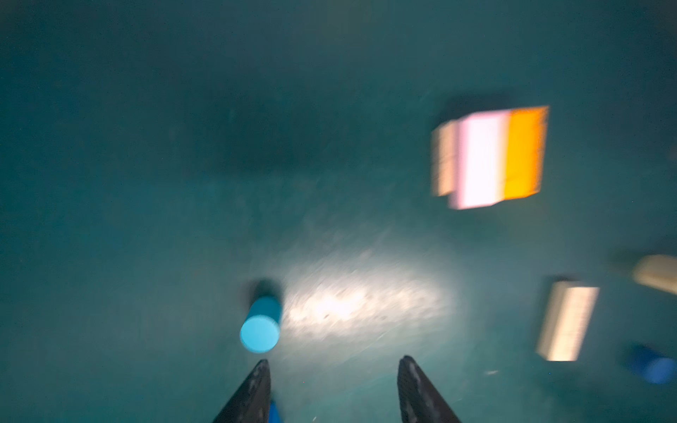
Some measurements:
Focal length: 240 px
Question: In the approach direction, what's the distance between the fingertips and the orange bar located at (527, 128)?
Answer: 123 millimeters

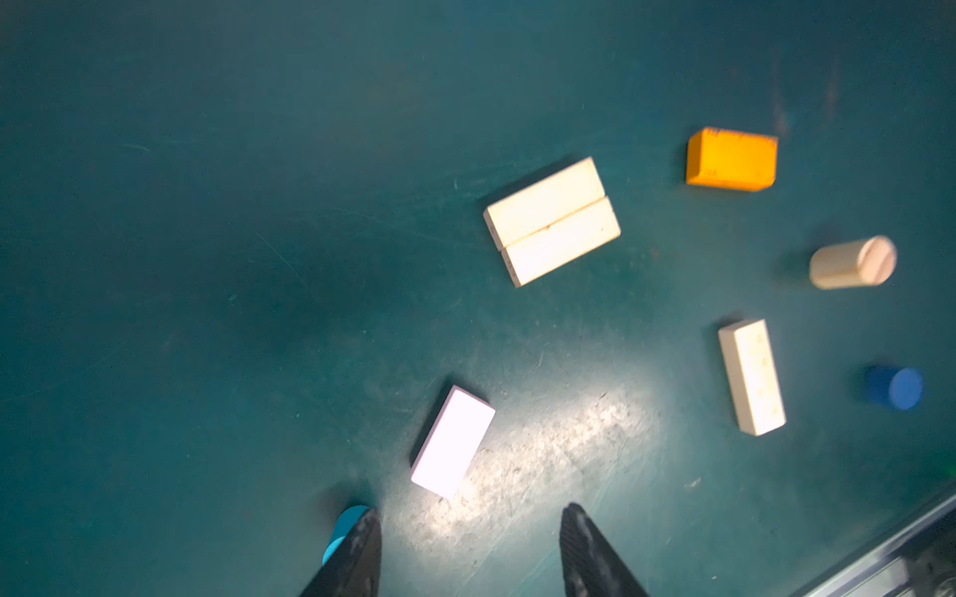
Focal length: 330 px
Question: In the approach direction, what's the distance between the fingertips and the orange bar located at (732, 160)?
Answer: 185 millimeters

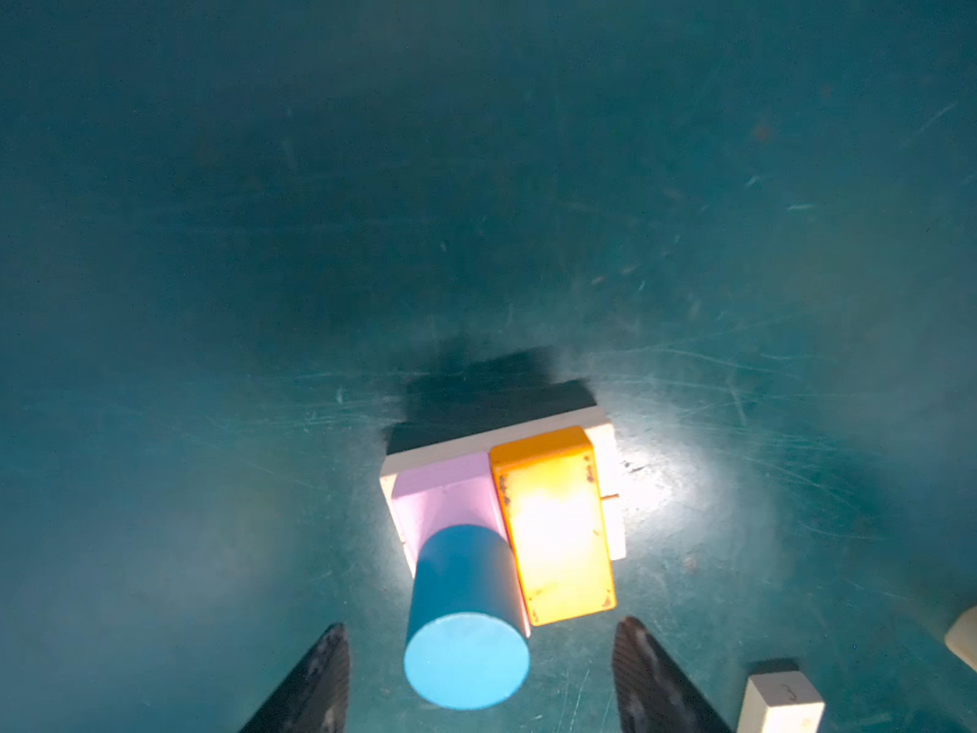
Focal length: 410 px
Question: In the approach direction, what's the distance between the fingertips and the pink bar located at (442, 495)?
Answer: 35 millimeters

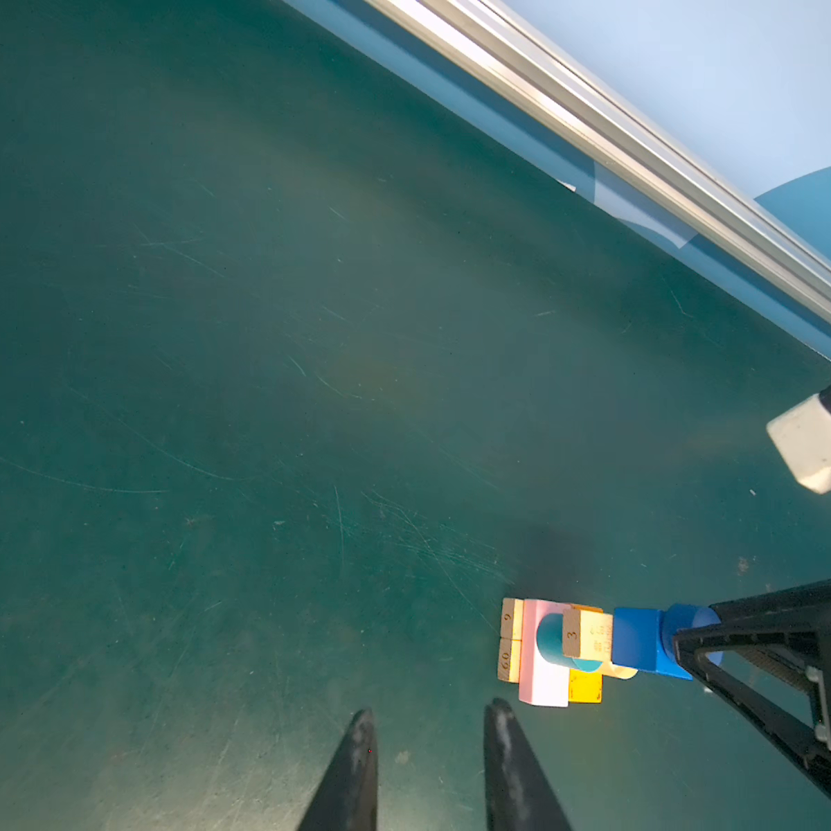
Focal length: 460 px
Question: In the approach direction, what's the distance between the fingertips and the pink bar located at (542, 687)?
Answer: 136 millimeters

